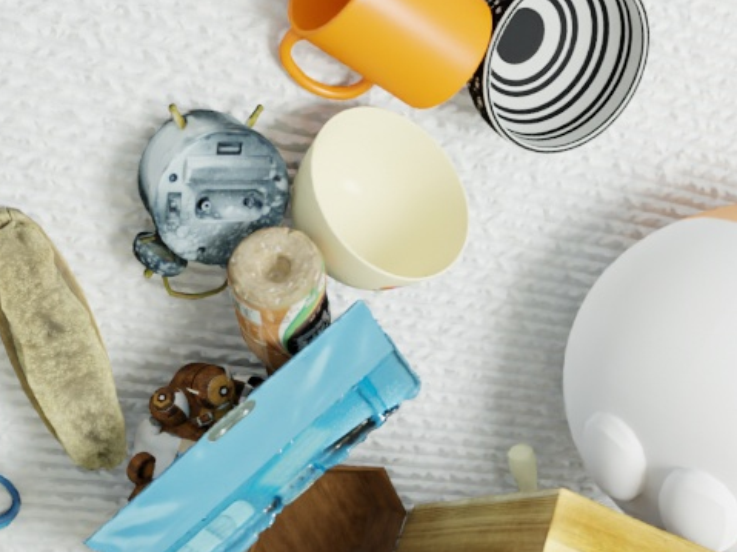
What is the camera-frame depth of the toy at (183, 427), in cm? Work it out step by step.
Opposite edges: (130, 497), (262, 377)
True span across the view ≈ 12.0 cm
Span in pixels = √((262 - 130)² + (497 - 377)²) = 178 px
Focal length ≈ 1410 px
Distance = focal length · true span / span in pixels = 1410 · 12.0 / 178 = 95.1 cm
